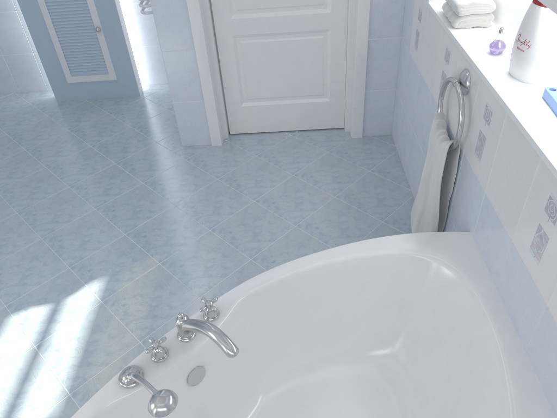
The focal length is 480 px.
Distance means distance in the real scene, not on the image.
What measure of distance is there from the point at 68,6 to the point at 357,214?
2.60 m

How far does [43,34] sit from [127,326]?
8.47 feet

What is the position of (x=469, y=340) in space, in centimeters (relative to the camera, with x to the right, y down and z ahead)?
(64, 44, 163)

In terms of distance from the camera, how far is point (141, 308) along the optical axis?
226cm

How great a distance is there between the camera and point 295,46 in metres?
3.00

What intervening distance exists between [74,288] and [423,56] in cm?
208

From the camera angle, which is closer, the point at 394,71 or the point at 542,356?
the point at 542,356

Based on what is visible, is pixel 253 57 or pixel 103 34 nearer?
pixel 253 57

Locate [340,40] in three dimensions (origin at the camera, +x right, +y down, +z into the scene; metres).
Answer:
(0.38, -1.04, 2.97)

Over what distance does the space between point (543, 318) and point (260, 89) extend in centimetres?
230

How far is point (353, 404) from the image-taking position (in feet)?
5.95

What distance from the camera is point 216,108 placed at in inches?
124

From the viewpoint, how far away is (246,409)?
5.91 ft

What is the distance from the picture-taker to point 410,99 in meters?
2.70

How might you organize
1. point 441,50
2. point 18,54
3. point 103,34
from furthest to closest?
1. point 18,54
2. point 103,34
3. point 441,50

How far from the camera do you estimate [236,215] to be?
273 cm

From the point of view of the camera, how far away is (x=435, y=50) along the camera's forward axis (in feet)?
7.22

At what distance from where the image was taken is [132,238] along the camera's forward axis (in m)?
2.64

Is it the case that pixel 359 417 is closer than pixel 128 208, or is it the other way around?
pixel 359 417

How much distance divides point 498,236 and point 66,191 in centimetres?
249

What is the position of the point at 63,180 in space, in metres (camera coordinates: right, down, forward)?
(-1.38, -0.18, 3.09)

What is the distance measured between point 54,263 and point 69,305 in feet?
1.10

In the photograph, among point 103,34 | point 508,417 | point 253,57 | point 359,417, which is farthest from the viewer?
point 103,34
